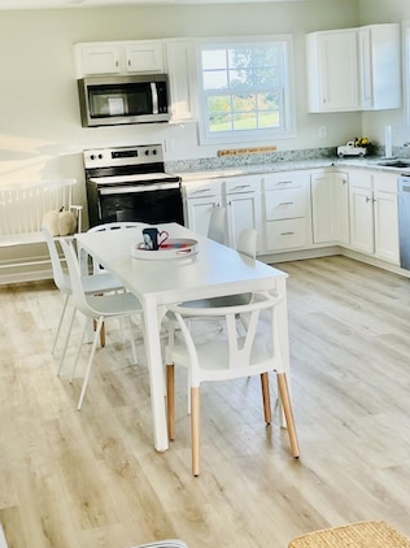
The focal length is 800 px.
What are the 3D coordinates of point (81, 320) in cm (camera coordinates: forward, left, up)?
(607, 93, -34)

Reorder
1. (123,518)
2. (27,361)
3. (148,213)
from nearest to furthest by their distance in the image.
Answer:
(123,518)
(27,361)
(148,213)

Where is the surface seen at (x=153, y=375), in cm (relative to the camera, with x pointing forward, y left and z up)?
(364, 23, -46)

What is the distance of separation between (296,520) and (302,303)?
10.2 ft

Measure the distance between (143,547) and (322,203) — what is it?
5.61m

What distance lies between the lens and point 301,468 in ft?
11.3

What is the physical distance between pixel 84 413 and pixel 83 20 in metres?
4.17

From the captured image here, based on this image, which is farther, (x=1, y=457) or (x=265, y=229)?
(x=265, y=229)

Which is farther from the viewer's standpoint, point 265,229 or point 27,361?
point 265,229

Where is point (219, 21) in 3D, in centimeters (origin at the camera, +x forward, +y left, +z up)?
(748, -14, 239)

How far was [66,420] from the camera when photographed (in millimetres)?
4180

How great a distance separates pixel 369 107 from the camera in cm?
738

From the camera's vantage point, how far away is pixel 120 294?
4750mm

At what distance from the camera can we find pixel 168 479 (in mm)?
3438

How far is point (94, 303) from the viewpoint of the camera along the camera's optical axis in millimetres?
4343

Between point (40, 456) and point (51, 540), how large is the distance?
79 cm

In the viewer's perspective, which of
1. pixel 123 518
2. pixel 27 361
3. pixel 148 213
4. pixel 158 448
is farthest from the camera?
pixel 148 213

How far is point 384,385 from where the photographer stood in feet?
14.1

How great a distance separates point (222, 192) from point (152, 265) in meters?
3.18

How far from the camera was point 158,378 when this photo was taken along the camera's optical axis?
12.0 feet

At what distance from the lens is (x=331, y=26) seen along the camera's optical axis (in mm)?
7824

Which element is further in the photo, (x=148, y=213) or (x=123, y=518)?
(x=148, y=213)

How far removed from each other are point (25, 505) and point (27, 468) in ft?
1.19
